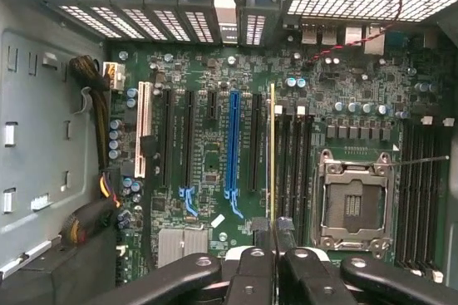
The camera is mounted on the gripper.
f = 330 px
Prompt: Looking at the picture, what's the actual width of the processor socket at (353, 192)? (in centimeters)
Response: 8

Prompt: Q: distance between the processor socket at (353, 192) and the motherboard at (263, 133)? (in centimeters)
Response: 10

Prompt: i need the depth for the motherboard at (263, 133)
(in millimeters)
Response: 306

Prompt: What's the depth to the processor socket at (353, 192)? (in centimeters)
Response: 31

